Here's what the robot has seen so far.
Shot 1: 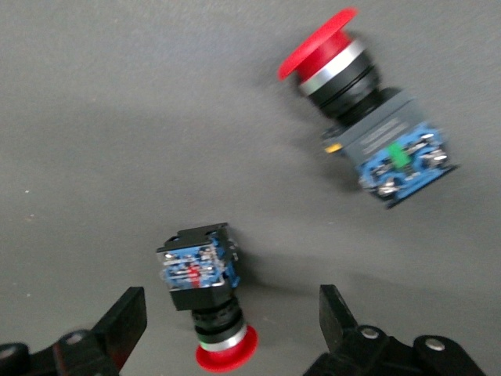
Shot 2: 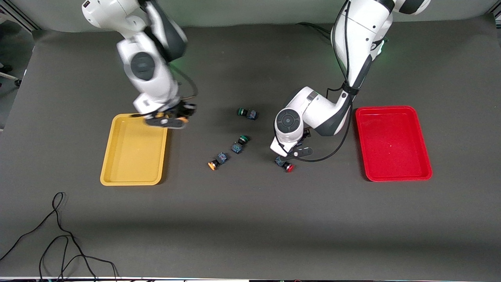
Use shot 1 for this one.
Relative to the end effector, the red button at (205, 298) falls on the left.
